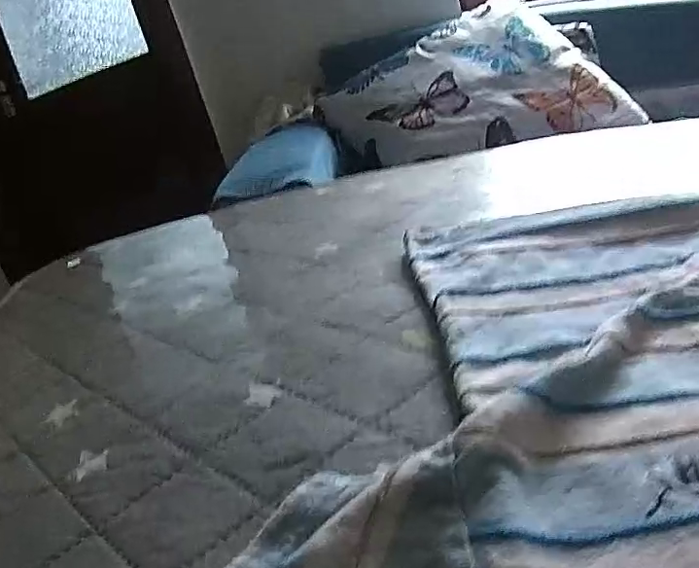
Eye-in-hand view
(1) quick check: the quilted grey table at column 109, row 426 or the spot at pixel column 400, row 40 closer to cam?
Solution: The quilted grey table at column 109, row 426.
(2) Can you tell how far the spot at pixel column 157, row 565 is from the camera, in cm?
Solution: Approx. 24.1 cm.
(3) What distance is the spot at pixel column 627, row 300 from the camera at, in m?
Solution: Approx. 0.332 m.
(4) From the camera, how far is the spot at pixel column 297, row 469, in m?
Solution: Approx. 0.274 m.
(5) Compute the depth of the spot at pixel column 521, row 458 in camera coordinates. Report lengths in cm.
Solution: Approx. 23.3 cm.
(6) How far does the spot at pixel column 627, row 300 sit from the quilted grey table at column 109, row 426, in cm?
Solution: Approx. 26.4 cm.
